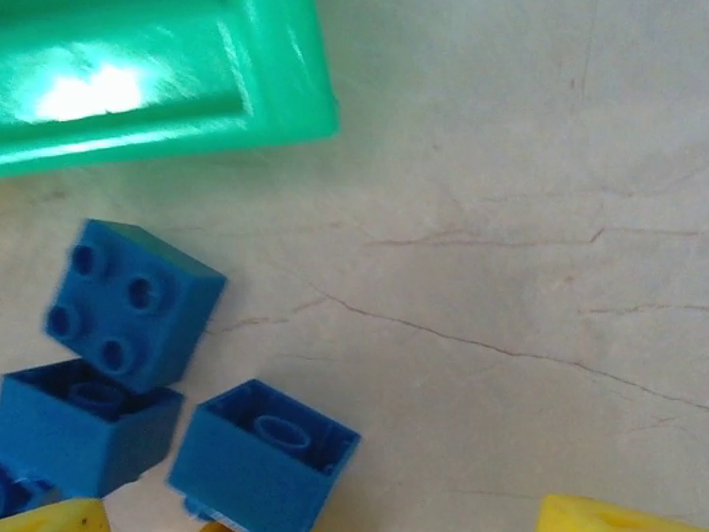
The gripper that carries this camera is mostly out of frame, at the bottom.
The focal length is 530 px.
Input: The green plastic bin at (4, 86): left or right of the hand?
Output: Left!
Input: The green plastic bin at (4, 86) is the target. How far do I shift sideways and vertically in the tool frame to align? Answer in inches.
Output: It's 2.4 in left and 2.7 in up in the gripper's frame.
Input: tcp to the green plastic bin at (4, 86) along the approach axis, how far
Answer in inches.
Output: Approximately 1.7 in.
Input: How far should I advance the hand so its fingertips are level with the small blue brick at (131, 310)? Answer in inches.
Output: 1.6 in along the approach axis.
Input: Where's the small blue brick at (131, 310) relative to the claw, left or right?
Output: Left.
